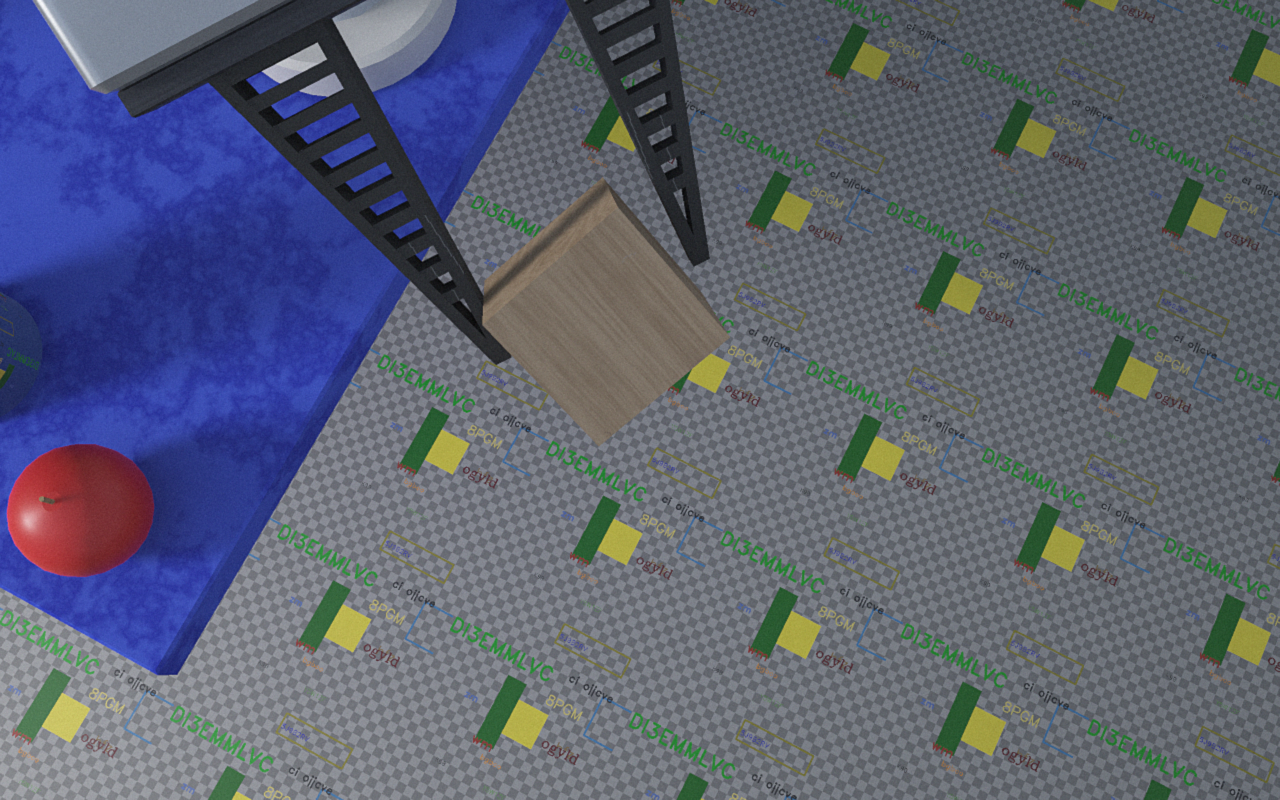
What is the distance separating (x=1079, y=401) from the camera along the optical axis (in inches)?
51.19

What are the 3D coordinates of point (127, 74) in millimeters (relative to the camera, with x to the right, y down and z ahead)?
(-99, -63, 225)

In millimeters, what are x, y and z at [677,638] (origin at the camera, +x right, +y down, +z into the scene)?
(40, 255, 1241)

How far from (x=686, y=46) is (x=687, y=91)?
0.193ft

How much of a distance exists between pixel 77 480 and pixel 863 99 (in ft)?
3.47

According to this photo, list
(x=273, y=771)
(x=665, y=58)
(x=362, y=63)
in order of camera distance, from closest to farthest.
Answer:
1. (x=665, y=58)
2. (x=362, y=63)
3. (x=273, y=771)

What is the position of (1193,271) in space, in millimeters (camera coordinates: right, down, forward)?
(637, -148, 1335)

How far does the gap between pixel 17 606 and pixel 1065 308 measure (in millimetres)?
1202

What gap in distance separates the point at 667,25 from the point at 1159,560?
1.19 m

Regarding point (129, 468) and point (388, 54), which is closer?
point (129, 468)

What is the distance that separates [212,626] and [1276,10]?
4.701ft

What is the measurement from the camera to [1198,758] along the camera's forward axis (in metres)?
1.22

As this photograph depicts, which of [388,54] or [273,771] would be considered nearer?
[388,54]

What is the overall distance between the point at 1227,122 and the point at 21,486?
133.9 centimetres

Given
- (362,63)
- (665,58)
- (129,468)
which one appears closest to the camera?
(665,58)

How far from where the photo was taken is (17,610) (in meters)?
1.24

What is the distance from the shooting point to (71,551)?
1.826 feet

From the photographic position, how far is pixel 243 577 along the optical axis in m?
1.25

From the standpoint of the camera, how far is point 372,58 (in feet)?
2.09

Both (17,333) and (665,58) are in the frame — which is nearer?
(665,58)

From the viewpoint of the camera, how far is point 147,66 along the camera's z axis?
0.738ft

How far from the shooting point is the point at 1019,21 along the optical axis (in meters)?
1.40

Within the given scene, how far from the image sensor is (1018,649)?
1240 millimetres
